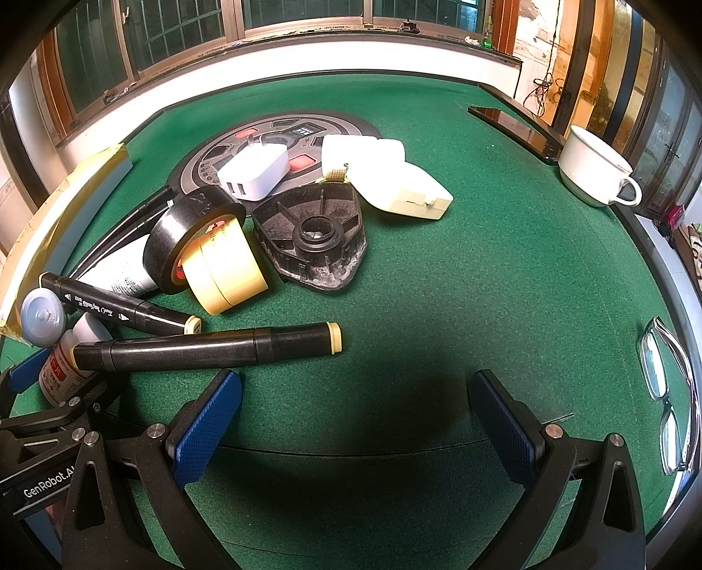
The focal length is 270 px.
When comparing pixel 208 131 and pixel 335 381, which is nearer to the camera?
pixel 335 381

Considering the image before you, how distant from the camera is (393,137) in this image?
22.9cm

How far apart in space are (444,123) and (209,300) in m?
0.312

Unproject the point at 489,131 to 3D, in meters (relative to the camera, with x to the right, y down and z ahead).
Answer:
(0.170, -0.206, 0.258)

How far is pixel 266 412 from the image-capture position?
0.099 metres

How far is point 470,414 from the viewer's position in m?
0.097

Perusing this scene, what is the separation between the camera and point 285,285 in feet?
0.435

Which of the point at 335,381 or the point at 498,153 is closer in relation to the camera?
the point at 335,381

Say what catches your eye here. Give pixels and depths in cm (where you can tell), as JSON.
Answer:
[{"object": "white cup", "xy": [592, 166]}, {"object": "white charger", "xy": [254, 171], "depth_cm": 15.1}, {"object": "black marker", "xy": [206, 348], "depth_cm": 10.1}, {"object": "yellow tape roll", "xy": [228, 258], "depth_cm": 10.4}, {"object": "black plastic hub", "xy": [316, 236], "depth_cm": 12.3}]

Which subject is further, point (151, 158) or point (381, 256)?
point (151, 158)

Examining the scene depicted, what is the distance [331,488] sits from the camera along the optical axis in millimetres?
82

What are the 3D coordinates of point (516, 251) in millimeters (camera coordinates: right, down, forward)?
(103, -29, 146)

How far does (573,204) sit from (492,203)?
11.1cm

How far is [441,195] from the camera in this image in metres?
0.138

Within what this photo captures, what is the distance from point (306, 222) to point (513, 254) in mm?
124

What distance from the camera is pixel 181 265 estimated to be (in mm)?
104

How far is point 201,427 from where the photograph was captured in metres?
0.071

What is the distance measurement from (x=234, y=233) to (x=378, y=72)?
59.0 centimetres
